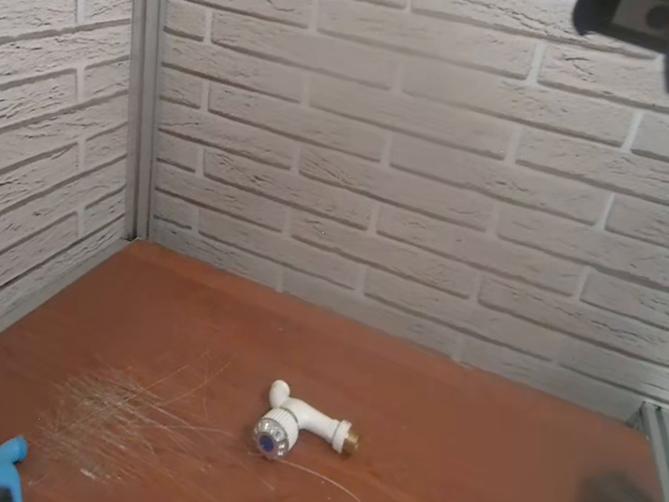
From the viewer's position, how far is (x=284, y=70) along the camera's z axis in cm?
73.6

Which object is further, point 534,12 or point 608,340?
point 608,340

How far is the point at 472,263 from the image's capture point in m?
0.762

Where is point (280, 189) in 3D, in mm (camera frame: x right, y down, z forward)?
(-76, -82, 809)

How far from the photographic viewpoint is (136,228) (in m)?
0.892

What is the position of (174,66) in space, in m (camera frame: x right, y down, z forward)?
(-0.223, -0.239, 0.784)

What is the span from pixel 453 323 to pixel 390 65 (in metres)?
0.325

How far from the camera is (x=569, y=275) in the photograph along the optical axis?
28.67 inches

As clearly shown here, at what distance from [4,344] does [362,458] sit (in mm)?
390

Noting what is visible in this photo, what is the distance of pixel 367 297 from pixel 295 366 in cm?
17.1

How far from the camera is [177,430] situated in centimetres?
59.6

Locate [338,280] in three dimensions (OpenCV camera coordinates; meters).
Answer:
(0.004, 0.033, 0.837)

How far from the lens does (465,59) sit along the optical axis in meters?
0.659

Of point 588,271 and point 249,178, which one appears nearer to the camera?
point 588,271

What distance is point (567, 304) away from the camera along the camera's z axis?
2.444 ft

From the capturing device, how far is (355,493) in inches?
22.88

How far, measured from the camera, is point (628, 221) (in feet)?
2.229

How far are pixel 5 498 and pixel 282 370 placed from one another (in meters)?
0.607

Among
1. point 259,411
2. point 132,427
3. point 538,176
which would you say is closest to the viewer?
point 132,427

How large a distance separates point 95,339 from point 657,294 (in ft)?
2.080

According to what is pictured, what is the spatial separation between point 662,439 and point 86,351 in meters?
0.648

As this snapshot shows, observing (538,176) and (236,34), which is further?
(236,34)

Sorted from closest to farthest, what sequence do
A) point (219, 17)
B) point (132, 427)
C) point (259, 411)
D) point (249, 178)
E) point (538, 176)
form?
point (132, 427)
point (259, 411)
point (538, 176)
point (219, 17)
point (249, 178)
